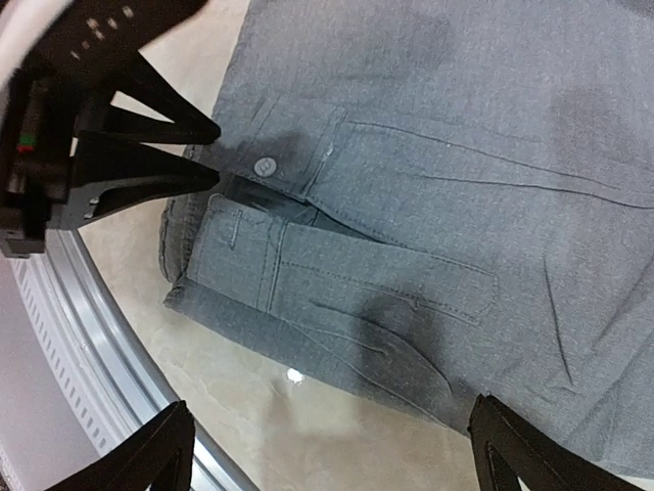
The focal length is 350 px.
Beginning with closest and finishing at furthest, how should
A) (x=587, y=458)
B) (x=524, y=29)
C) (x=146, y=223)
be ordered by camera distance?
(x=587, y=458)
(x=524, y=29)
(x=146, y=223)

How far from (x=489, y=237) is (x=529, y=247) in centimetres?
2.0

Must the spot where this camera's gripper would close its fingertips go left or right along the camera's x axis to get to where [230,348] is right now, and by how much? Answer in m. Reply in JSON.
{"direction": "left", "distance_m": 0.057}

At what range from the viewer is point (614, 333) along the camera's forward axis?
0.121 metres

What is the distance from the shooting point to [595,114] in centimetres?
13.4

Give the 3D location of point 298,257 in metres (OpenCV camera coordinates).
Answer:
(-0.014, 0.006, 0.162)

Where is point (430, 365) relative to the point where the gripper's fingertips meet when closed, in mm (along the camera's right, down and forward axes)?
(46, 3, 56)

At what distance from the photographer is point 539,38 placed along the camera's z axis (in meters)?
0.145

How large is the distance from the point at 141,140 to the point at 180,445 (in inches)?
5.64

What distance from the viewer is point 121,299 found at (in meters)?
0.219

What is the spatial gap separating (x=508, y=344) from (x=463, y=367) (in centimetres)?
2.3

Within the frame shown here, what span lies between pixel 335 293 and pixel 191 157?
12.0 cm

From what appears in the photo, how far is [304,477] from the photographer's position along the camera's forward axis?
16.9 cm

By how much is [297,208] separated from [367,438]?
0.124 m

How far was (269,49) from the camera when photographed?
0.193 metres

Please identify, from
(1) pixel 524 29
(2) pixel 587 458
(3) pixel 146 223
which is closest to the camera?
(2) pixel 587 458

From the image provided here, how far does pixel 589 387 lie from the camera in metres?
0.126

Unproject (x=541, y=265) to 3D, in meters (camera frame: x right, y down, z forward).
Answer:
(0.096, 0.009, 0.137)

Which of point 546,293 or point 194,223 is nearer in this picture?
point 546,293

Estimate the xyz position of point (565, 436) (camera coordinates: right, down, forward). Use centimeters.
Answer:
(11.4, 9.2, 12.3)

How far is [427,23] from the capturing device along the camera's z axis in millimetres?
164

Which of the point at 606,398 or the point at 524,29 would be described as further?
the point at 524,29

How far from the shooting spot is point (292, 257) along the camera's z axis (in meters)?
0.163

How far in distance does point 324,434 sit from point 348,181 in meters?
0.132

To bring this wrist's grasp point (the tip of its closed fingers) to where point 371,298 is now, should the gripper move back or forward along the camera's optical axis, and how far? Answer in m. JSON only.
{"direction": "forward", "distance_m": 0.067}

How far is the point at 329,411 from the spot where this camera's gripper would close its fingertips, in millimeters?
83
